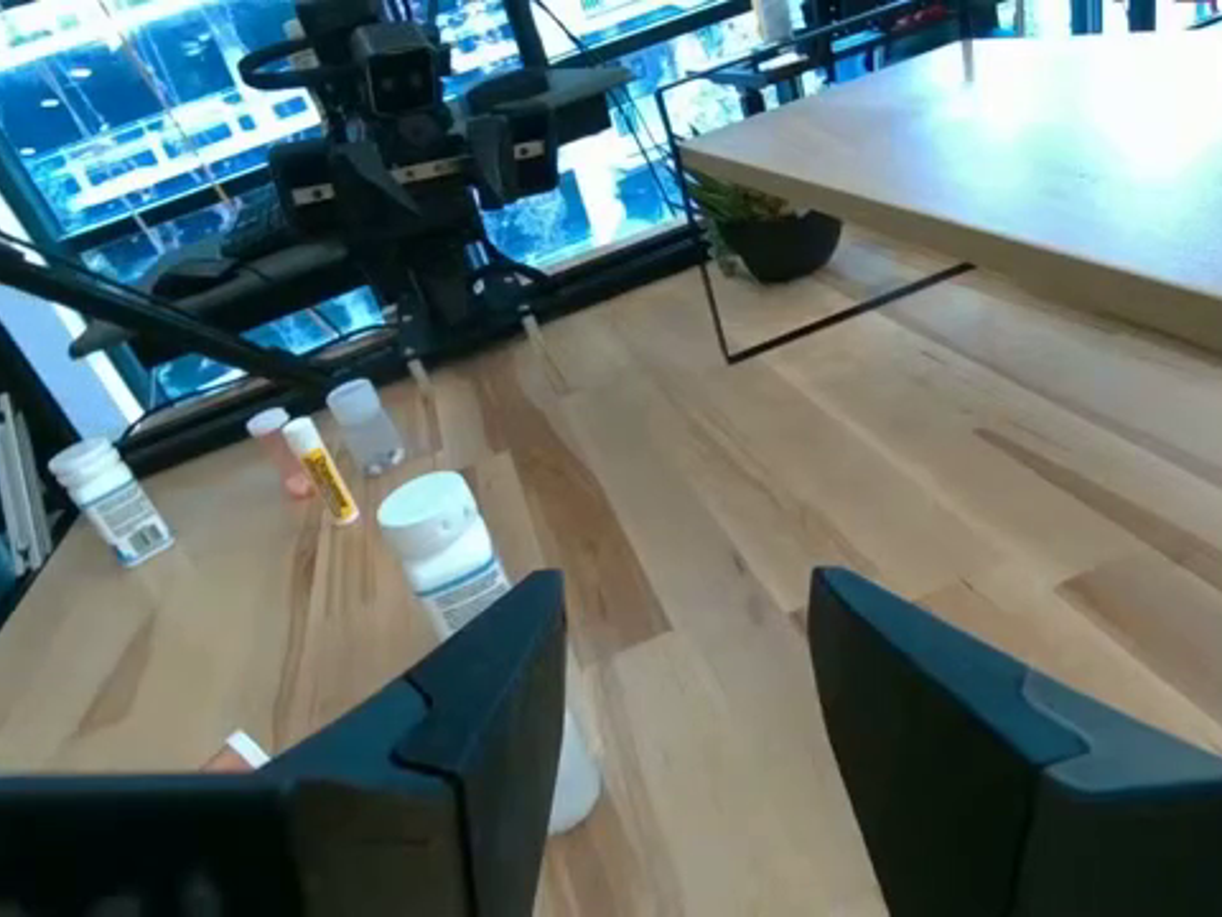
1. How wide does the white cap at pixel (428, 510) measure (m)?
0.039 meters
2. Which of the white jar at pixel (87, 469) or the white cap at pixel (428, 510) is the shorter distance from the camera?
the white cap
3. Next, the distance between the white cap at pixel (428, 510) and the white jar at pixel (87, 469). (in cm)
34.4 centimeters
